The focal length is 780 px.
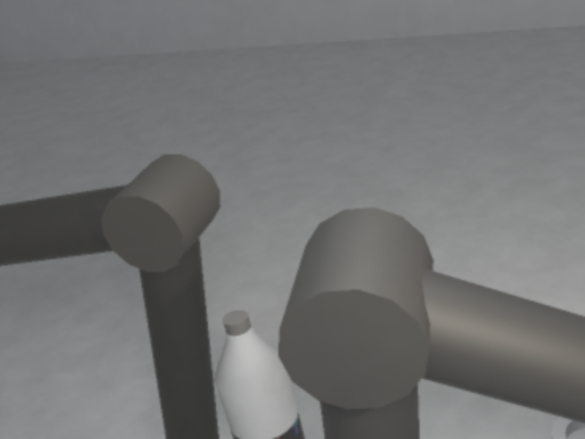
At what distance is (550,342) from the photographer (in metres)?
0.537

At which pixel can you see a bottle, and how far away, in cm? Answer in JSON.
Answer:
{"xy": [264, 423], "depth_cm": 92.5}

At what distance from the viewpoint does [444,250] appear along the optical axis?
5.080 feet

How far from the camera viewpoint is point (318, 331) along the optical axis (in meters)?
0.520

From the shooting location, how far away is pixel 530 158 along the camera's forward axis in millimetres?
1848

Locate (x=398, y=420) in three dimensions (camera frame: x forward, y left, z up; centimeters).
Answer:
(58.1, -8.1, -15.4)

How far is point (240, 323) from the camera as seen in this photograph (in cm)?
89.4

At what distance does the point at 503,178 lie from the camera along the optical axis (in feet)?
5.834

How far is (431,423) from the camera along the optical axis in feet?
3.674

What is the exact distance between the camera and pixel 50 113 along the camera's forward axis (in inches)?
110.61
